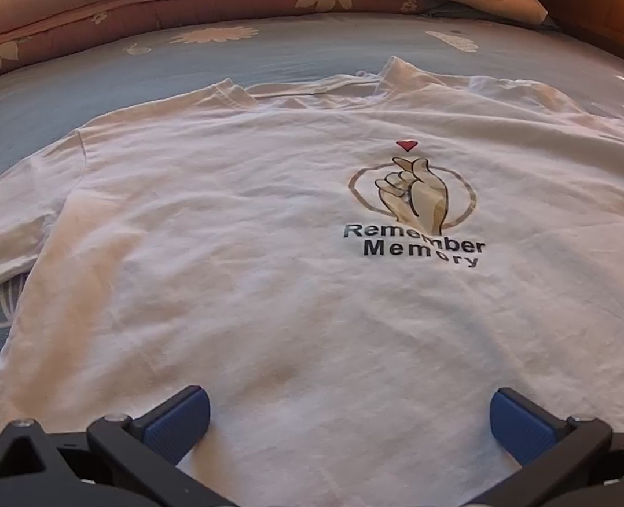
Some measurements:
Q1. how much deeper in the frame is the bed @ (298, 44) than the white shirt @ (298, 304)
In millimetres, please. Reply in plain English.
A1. The bed @ (298, 44) is farther by 390 mm.

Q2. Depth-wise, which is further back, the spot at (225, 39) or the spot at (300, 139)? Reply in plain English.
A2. The spot at (225, 39) is more distant.

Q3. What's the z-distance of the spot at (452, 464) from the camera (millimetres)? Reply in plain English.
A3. Roughly 127 mm from the viewpoint.

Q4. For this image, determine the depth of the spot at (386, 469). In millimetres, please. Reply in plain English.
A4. The depth is 128 mm.

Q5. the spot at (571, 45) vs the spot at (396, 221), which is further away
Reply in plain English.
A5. The farther one is the spot at (571, 45).

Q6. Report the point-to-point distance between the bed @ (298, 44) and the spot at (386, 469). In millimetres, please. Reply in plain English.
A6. About 586 mm, straight-line.

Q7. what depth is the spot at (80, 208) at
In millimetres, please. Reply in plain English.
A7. I'd say 223 mm.

